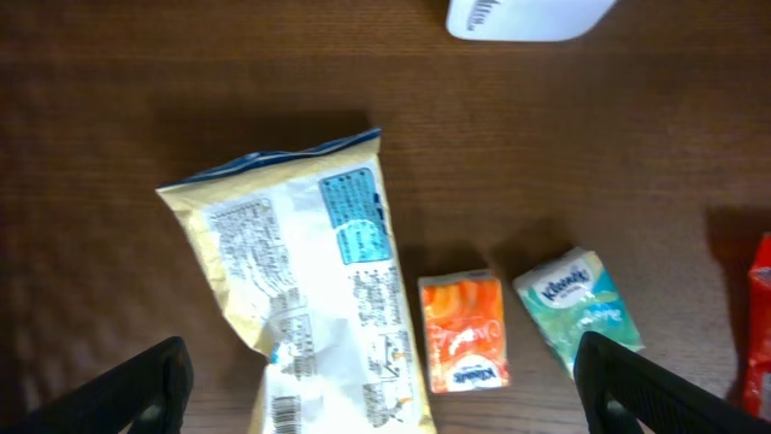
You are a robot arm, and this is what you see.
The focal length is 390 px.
From the image, the width of the orange snack packet is estimated at 51 mm.
The object referred to as the orange snack packet is roughly 77 mm long.
